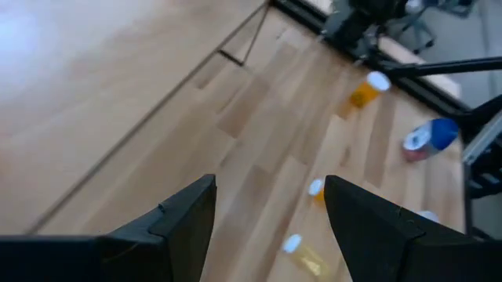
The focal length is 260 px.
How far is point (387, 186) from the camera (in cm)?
46.3
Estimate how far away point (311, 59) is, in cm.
56.3
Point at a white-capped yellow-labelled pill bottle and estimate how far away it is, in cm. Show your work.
Position in the image: (316, 188)
Edge pixels: (316, 179), (316, 200)
Size in the image = 200 − 179 = 21 px
Actual size ≈ 3.2 cm
Distance from the camera = focal length × actual size / size in the image = 260 × 3.2 / 21 = 39.6 cm
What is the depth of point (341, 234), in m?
0.091
